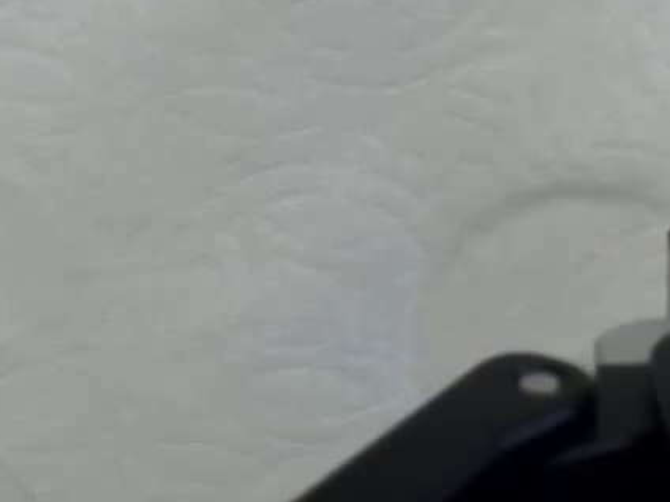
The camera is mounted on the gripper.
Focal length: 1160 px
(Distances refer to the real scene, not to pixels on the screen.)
(1) Give an estimate of the distance between the spot at pixel (179,27) and the spot at pixel (659,307).
Solution: A string stretched from the spot at pixel (179,27) to the spot at pixel (659,307) would measure 11 cm.
(2) What's the distance from my viewpoint to the spot at pixel (24,155)?
Solution: From where the picture was taken, the spot at pixel (24,155) is about 23 cm away.
(3) Estimate how far from the lens the spot at pixel (179,27) is.
Solution: The estimated depth of the spot at pixel (179,27) from the camera is 22 cm.
(4) What's the depth of the spot at pixel (659,307) in this frame?
Solution: In camera coordinates, the spot at pixel (659,307) has a depth of 23 cm.
(5) camera to the spot at pixel (664,425) distance pls
Solution: Relative to the camera, the spot at pixel (664,425) sits at a depth of 11 cm.
